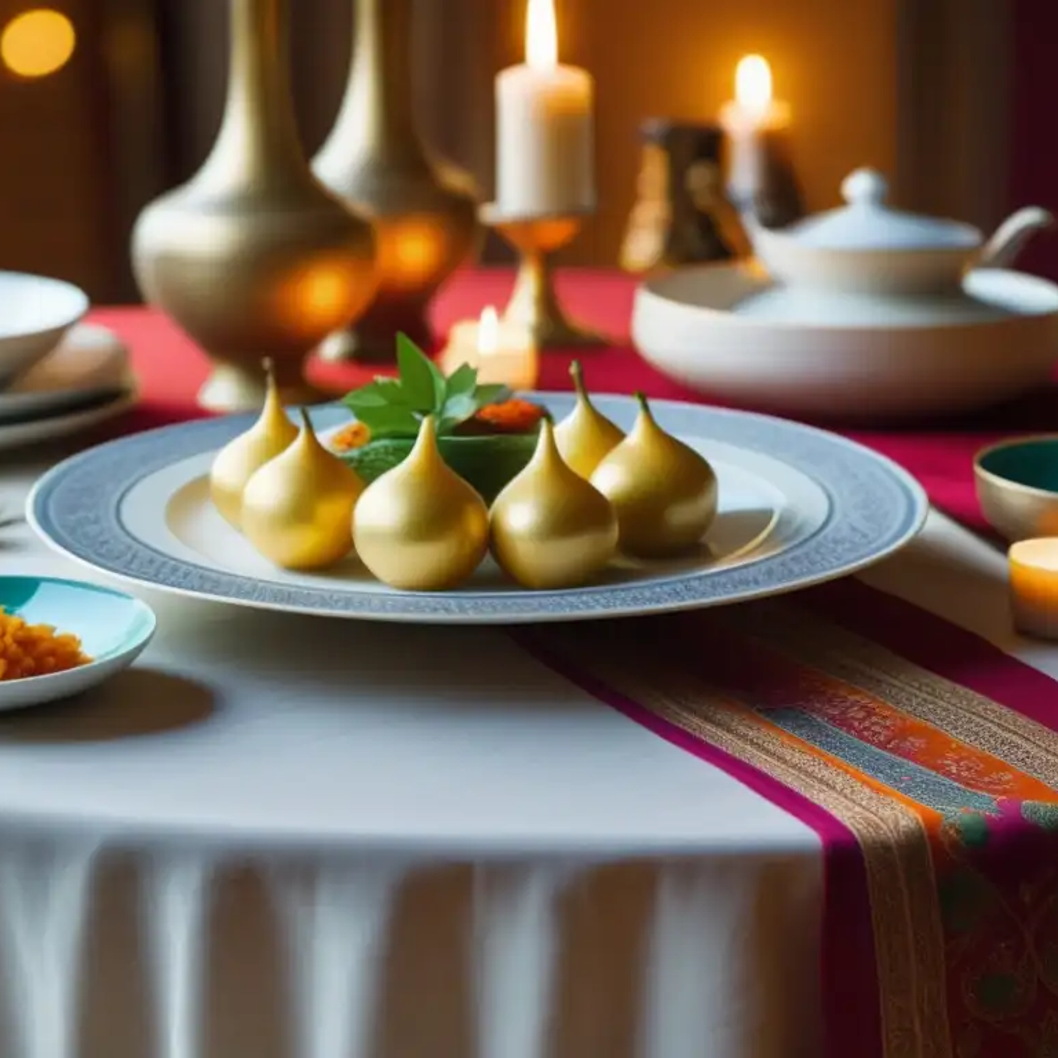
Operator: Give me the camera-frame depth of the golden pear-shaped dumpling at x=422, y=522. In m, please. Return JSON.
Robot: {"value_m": 1.087}
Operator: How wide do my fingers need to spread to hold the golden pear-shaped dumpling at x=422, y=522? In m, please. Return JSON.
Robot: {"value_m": 0.050}
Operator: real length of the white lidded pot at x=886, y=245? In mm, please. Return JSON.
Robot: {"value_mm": 146}
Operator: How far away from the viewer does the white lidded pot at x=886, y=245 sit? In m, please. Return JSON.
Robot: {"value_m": 1.389}
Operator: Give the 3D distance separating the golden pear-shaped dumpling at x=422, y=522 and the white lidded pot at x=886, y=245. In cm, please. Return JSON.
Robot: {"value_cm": 39.6}
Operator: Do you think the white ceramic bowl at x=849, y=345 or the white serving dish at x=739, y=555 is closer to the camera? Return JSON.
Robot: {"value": "white serving dish"}
